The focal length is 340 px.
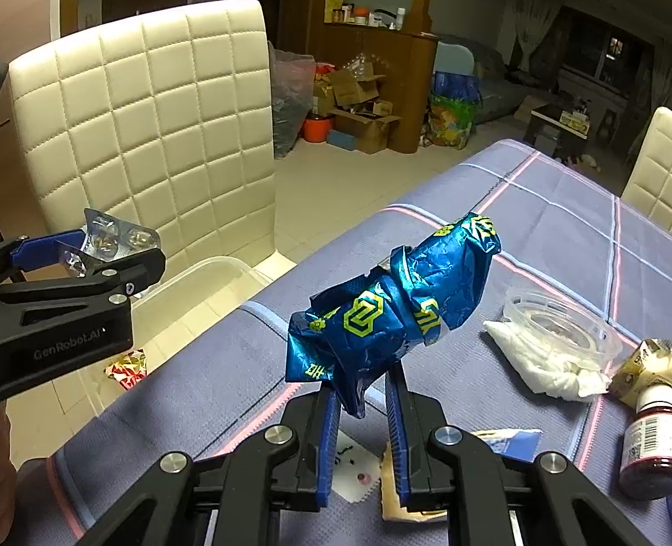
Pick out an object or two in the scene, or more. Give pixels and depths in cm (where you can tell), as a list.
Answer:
- crinkled blue wrapper (392,317): 8.9 cm
- window (613,54)
- tablecloth (253,393): 16.7 cm

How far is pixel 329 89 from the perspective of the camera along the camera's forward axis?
2.091 metres

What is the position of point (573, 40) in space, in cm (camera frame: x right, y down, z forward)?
(369.3, -388.9, 353.7)

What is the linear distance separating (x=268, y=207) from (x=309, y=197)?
1.173 metres

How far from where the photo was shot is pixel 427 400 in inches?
3.50

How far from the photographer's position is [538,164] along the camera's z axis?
17.55 inches

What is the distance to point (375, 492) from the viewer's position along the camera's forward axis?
0.132m

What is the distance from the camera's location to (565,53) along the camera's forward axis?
12.331ft

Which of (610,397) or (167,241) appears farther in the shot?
(167,241)

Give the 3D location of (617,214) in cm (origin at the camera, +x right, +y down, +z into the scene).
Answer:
(40.7, -9.3, 36.7)

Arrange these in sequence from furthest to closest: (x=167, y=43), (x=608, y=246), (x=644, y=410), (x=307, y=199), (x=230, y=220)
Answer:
(x=307, y=199)
(x=230, y=220)
(x=167, y=43)
(x=608, y=246)
(x=644, y=410)

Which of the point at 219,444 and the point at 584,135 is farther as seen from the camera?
the point at 584,135

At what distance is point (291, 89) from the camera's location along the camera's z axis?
1943 millimetres

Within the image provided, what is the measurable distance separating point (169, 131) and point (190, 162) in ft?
0.207

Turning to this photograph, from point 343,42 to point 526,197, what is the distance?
234.7 cm

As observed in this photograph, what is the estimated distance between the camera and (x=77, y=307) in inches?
3.58

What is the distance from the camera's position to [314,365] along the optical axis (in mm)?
100

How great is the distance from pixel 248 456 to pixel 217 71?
0.507 m
